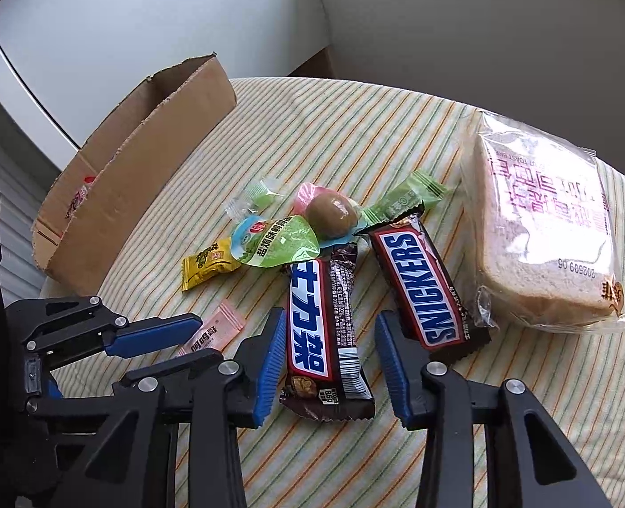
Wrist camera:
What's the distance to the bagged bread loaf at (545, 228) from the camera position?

roughly 0.082 m

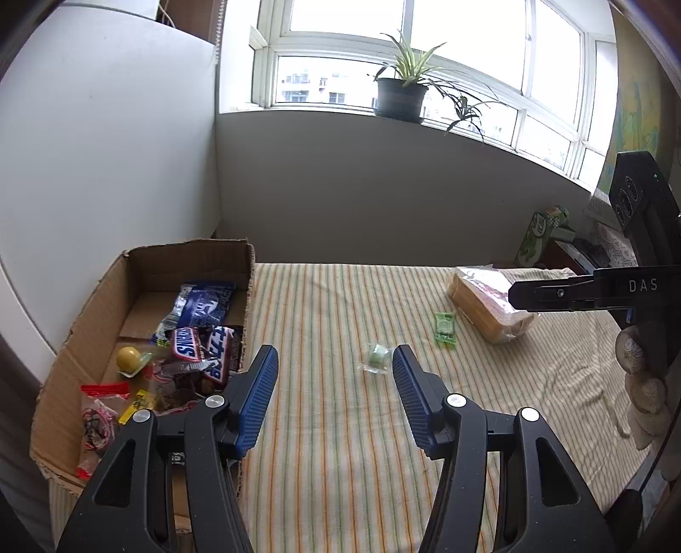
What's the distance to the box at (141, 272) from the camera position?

roughly 0.252 m

